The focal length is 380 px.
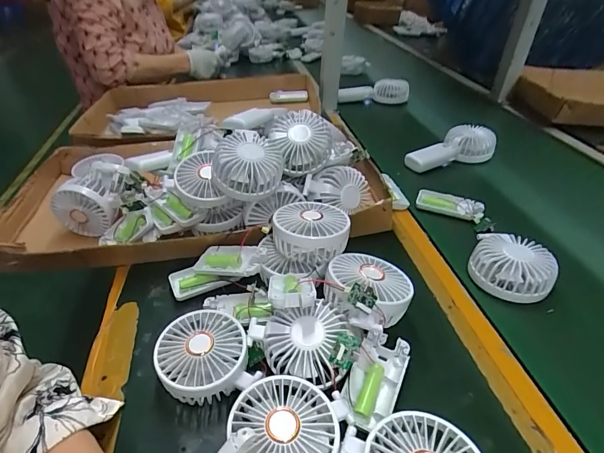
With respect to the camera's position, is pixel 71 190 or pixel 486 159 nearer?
pixel 71 190

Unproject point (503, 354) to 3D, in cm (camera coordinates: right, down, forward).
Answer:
(20.3, 13.0, 40.5)

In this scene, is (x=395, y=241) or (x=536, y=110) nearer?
(x=395, y=241)

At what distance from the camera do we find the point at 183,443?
32.0 centimetres

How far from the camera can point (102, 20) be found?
3.127 ft

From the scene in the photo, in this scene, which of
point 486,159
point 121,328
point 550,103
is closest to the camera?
point 121,328

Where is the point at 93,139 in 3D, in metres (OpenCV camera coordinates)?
(-0.421, -0.175, 0.718)

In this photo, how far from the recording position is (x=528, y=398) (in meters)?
0.366

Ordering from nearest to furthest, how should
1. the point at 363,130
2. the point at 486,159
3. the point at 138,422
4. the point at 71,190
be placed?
the point at 138,422 → the point at 71,190 → the point at 486,159 → the point at 363,130

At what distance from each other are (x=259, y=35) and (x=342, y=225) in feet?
3.783

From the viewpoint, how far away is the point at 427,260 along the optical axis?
51.6 centimetres

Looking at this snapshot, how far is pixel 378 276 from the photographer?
397 millimetres

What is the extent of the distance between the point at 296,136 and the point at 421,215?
0.810ft

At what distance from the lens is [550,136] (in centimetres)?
91.7

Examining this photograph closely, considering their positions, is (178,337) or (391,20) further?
(391,20)

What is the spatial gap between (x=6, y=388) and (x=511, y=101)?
3.769ft

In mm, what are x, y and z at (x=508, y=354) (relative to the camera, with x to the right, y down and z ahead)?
(209, 131, 408)

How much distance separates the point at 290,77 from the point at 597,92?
32.56 inches

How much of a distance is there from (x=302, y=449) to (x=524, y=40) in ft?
3.489

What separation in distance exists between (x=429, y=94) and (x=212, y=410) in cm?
103.5

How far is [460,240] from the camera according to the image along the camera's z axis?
605 millimetres

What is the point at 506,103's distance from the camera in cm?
102.1

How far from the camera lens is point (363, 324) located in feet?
1.167
